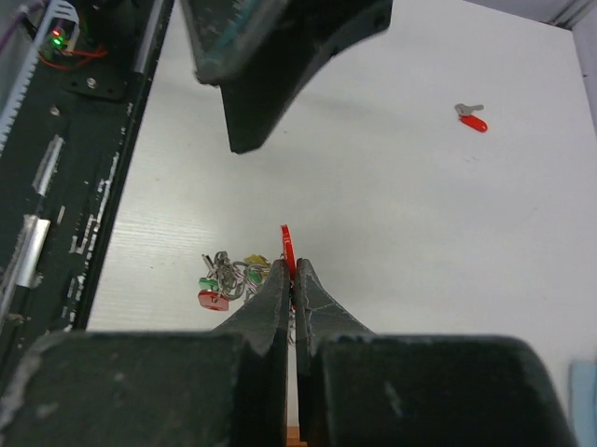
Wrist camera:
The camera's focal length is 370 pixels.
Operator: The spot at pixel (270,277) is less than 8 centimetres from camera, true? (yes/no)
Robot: no
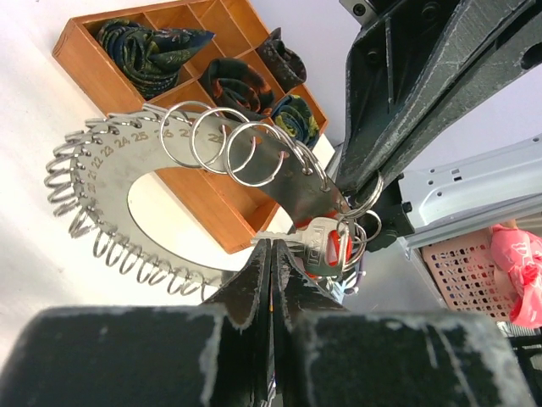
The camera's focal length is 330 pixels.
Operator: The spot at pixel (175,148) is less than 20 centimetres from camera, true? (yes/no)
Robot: yes
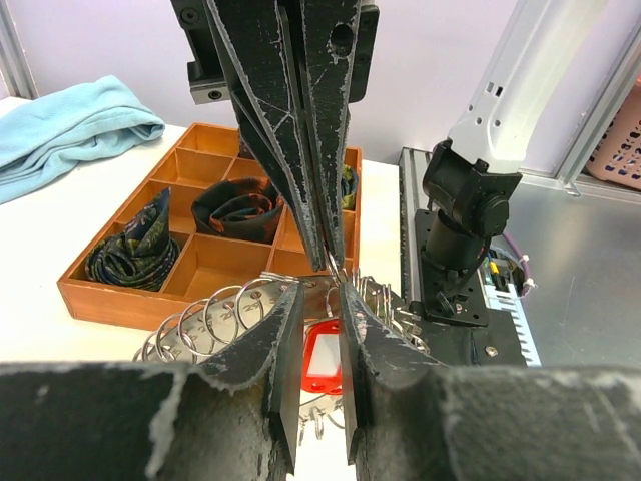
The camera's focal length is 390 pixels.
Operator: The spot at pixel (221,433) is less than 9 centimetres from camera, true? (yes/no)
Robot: yes
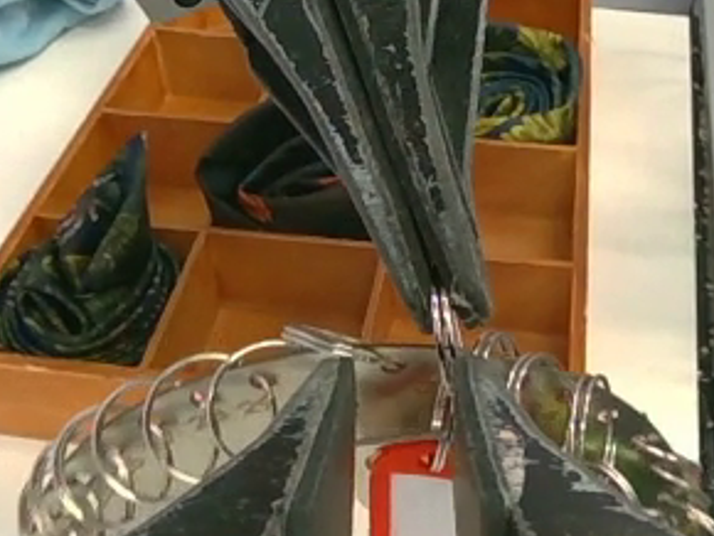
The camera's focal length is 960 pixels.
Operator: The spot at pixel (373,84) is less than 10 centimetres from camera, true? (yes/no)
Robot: no
